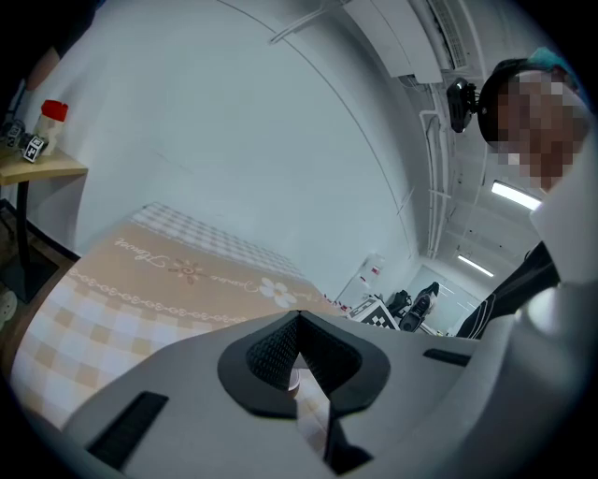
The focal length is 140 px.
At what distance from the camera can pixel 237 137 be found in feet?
2.33

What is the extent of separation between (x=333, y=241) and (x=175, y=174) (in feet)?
4.75

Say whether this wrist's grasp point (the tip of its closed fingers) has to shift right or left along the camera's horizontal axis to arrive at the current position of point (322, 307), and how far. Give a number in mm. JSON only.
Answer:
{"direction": "right", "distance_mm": 115}

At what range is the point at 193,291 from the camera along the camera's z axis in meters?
0.31

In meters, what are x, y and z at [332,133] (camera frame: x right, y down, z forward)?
(0.275, -0.889, 0.992)

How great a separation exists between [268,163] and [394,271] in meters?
3.52

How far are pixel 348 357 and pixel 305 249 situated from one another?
128.3cm

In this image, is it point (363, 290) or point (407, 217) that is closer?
point (363, 290)

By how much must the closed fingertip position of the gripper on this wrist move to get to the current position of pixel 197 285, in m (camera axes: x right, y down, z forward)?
(-0.291, 0.074, 0.225)

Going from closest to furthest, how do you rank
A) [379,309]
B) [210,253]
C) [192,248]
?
[379,309]
[192,248]
[210,253]

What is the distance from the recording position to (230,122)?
0.65 m

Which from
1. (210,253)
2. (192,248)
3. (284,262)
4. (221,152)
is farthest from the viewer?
(284,262)

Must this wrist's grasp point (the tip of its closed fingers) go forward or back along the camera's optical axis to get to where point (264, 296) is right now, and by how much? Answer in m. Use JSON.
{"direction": "forward", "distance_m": 0.387}

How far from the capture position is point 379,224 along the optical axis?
1865mm

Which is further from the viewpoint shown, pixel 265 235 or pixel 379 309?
pixel 265 235

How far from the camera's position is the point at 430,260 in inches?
140.38

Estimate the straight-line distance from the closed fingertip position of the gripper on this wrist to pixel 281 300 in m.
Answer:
0.47

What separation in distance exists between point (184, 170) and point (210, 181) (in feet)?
0.56

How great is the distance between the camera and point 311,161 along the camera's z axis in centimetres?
101.4

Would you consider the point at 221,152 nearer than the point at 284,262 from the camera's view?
Yes

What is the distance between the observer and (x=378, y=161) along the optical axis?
1.39 metres

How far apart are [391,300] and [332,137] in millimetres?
4616

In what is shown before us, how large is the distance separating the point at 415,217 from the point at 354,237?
2.03m

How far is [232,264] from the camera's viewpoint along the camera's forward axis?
0.56 metres

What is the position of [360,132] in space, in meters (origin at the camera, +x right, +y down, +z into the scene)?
(0.594, -1.050, 1.112)

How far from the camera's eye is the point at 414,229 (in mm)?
2689

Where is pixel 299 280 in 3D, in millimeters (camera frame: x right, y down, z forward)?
(3, 247, 853)
